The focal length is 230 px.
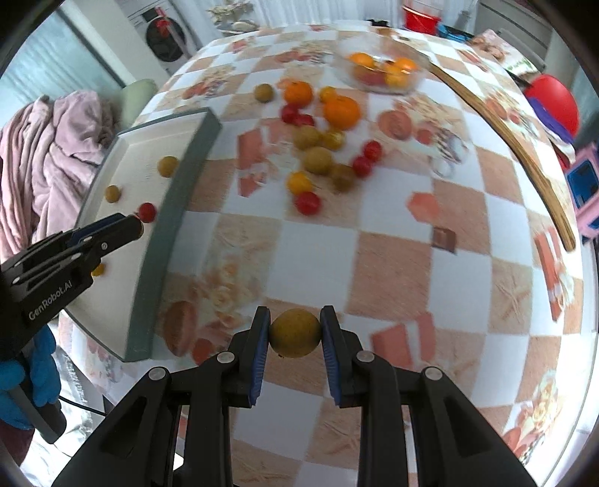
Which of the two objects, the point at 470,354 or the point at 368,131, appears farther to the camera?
the point at 368,131

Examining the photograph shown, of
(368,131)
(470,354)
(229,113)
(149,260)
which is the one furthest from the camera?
(229,113)

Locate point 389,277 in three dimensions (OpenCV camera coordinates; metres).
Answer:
(0.073, 0.017, 0.164)

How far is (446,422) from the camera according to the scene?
0.04 meters

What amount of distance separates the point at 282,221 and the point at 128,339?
7.03 inches

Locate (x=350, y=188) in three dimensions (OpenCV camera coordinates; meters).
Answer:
(0.049, -0.059, 0.190)

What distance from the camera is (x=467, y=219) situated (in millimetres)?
161

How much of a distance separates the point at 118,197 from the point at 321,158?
0.28 meters

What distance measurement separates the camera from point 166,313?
194 mm

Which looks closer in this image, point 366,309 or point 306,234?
point 366,309

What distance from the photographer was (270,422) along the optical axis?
150 mm

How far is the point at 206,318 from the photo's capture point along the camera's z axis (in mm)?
184

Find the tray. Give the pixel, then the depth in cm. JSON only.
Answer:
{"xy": [175, 194], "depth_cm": 20.4}

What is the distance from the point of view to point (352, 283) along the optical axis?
16.9 centimetres

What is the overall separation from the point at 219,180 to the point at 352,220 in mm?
141

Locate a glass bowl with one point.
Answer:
(380,71)

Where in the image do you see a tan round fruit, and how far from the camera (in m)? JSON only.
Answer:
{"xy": [294, 332], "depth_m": 0.102}

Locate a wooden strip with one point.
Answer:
[524, 157]

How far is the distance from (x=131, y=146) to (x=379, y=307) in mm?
431

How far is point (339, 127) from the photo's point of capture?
0.20 m

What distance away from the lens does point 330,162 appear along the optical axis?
0.19 meters
